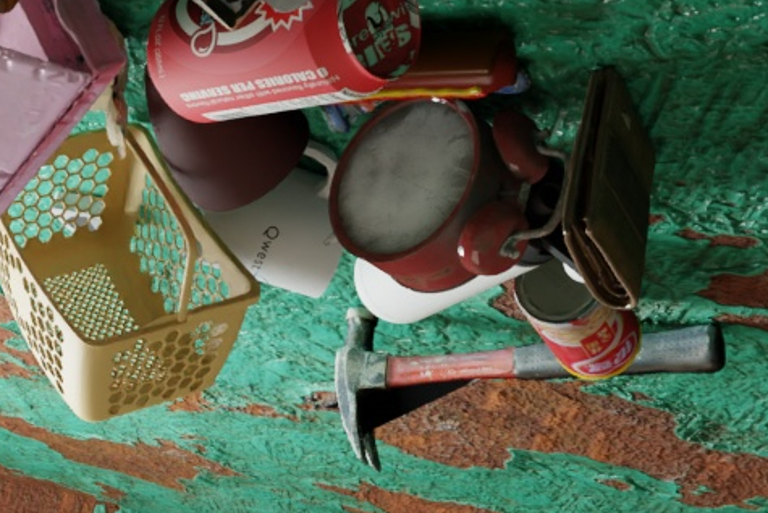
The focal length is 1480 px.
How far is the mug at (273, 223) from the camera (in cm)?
101.6
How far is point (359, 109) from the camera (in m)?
0.846
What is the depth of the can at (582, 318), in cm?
106.4
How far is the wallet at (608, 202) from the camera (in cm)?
82.3
